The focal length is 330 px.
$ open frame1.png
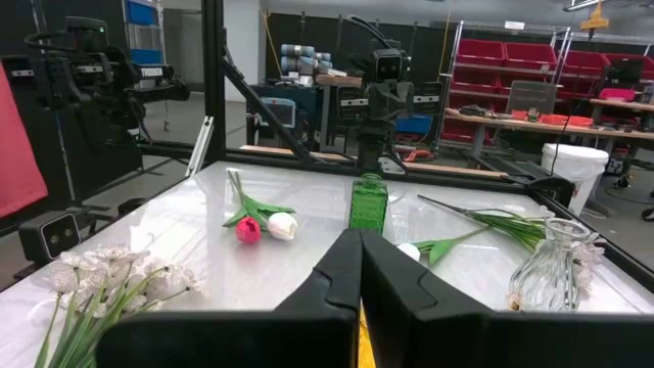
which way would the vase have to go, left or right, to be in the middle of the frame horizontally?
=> left
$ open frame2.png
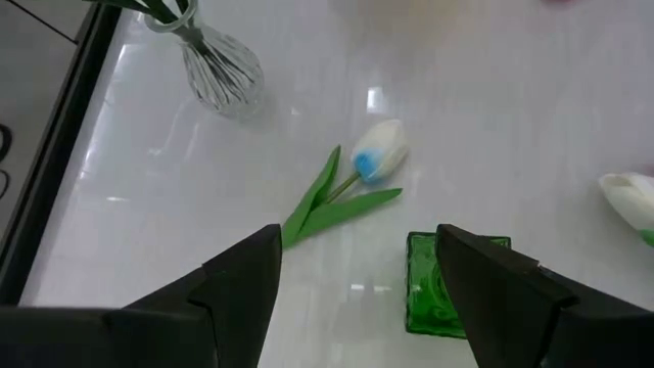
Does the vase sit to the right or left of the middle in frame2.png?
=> left
